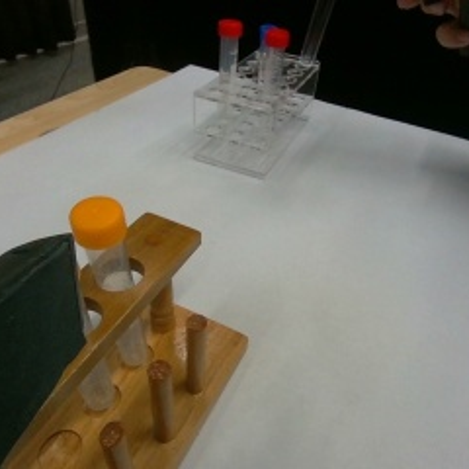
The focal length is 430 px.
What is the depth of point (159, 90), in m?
0.571
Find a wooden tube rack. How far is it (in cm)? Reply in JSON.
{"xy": [59, 444], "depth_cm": 20.4}
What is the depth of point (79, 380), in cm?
16.1
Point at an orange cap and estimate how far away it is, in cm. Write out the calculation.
Pixel: (96, 213)
Edge pixels: (71, 228), (123, 217)
Size in pixels = √((123 - 71)² + (228 - 217)²) = 53 px
Real size ≈ 1.9 cm
Distance from the camera = focal length × real size / size in pixels = 430 × 1.9 / 53 = 15.4 cm
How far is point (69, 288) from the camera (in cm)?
8.3
